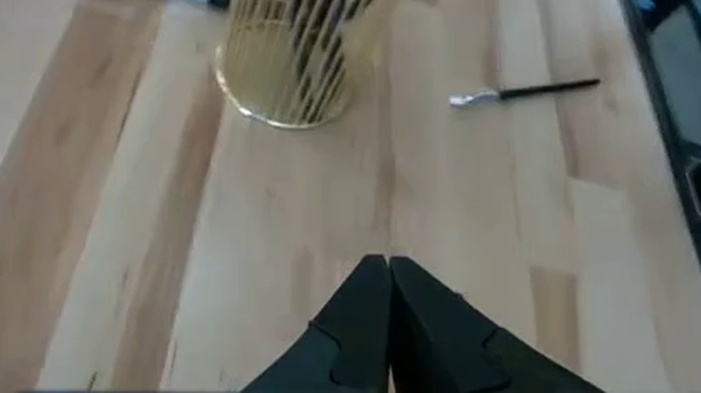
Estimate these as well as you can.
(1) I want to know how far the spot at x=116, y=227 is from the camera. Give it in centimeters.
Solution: About 24.2 centimeters
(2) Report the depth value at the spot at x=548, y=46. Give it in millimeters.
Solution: About 416 millimeters
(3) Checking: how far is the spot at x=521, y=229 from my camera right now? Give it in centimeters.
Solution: About 31.9 centimeters
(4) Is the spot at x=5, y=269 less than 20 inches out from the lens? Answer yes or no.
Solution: Yes
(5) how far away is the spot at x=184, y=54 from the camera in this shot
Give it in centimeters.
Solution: About 29.8 centimeters
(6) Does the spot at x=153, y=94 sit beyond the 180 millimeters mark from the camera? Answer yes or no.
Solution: Yes
